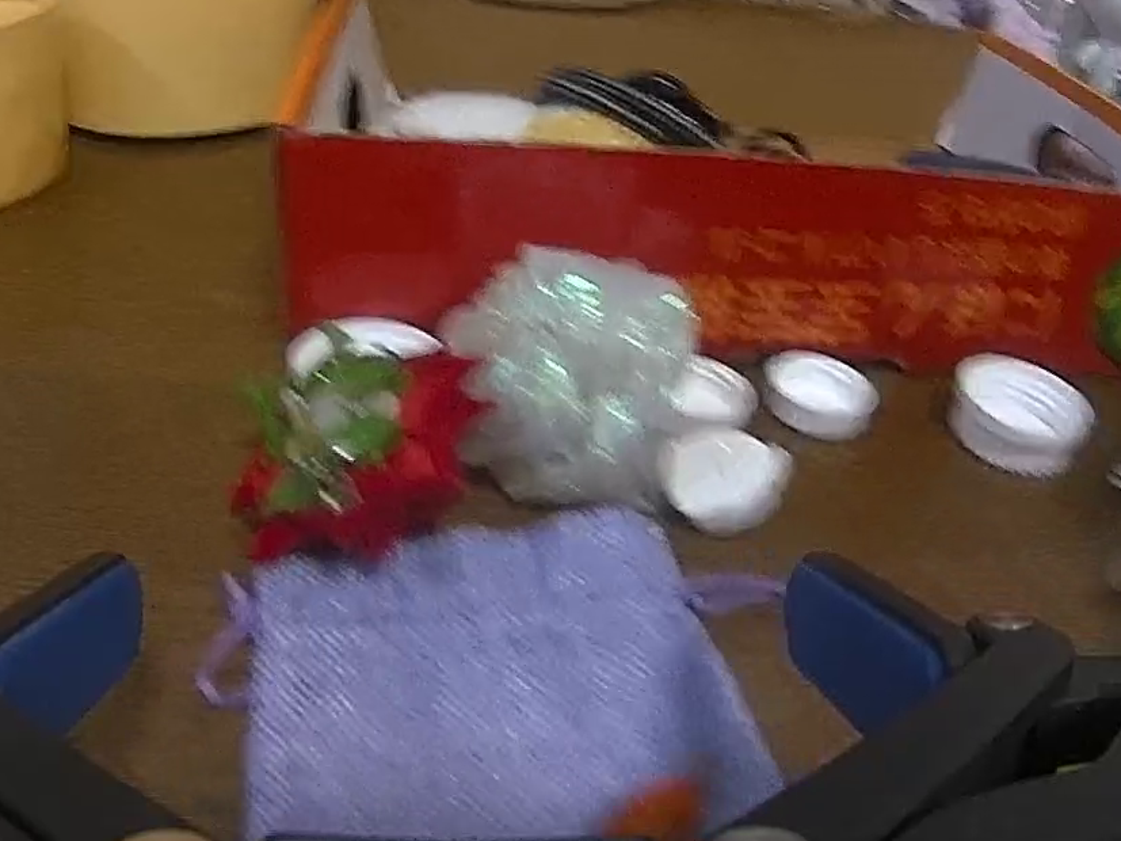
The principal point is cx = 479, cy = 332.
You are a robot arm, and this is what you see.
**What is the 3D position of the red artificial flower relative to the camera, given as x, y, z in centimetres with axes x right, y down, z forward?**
(-2.1, 2.7, 19.7)

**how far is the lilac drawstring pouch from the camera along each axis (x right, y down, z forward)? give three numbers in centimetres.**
(0.5, 7.2, 18.2)

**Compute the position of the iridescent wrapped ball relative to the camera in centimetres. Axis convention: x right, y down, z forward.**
(2.6, 1.4, 22.2)

